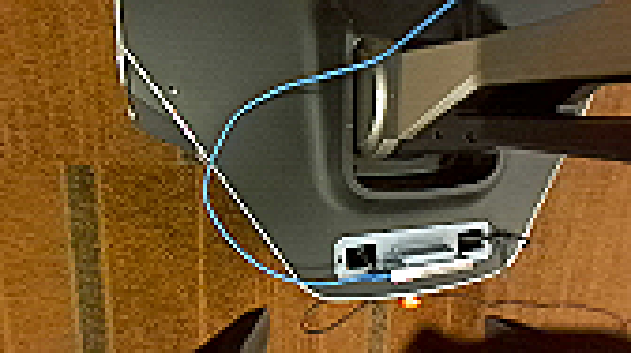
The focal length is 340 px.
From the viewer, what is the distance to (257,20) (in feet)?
1.208

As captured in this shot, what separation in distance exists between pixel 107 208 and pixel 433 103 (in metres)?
0.623

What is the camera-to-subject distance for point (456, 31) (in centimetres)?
44.4

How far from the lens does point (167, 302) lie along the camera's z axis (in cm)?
69.8

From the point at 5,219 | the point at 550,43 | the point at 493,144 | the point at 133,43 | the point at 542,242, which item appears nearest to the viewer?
the point at 550,43

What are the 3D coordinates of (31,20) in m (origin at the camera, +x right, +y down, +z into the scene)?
(-0.465, -0.257, 0.557)

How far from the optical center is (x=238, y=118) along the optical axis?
0.366 m

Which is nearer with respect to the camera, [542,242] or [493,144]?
[493,144]

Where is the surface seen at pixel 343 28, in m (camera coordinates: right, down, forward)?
(0.029, -0.153, 0.350)

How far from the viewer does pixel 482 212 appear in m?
0.450

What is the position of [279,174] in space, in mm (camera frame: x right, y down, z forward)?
(-40, -2, 381)

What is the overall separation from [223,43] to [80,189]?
45.2 cm

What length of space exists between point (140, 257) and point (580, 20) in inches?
28.72

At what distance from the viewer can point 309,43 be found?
0.376 metres

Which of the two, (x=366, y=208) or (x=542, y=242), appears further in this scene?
(x=542, y=242)

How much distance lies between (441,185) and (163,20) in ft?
1.169

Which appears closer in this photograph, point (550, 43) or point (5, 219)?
point (550, 43)

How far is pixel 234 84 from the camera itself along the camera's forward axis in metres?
0.366

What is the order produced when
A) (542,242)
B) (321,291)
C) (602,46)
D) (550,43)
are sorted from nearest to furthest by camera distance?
(602,46) → (550,43) → (321,291) → (542,242)

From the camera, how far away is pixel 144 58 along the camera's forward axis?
1.134ft

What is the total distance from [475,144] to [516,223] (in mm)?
279

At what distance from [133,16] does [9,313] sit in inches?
25.51

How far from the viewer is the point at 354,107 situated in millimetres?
352
